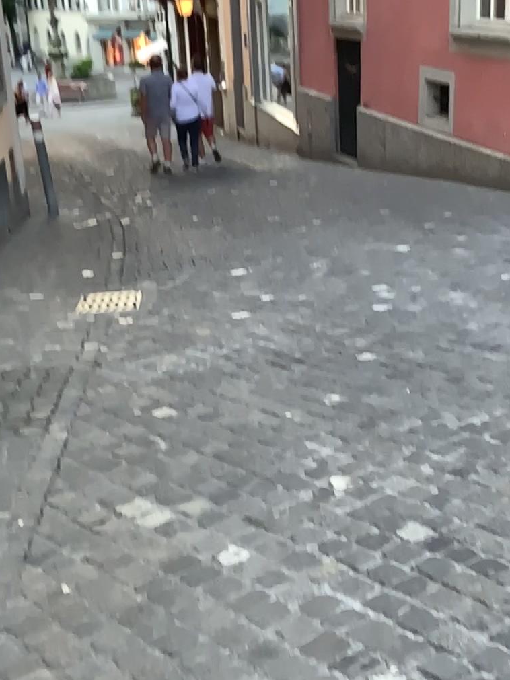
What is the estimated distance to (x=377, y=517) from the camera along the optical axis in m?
3.19

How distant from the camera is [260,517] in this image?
10.7 ft

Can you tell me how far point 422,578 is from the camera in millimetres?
2812

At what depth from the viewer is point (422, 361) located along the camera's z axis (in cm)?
468

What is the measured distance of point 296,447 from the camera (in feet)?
12.5

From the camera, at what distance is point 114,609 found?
2.78m

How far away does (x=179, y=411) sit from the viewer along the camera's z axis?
4.27 meters
